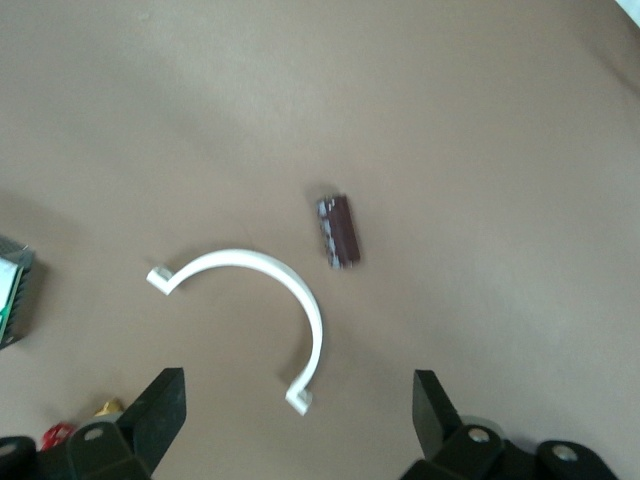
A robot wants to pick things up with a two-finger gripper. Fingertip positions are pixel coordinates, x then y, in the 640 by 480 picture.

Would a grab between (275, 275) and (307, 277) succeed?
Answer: No

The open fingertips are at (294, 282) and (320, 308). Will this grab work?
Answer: No

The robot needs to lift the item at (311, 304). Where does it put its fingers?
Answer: [[280, 287], [302, 265]]

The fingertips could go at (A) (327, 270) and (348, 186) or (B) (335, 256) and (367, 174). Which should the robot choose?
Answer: A

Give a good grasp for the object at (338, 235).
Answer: [[312, 235], [364, 222]]

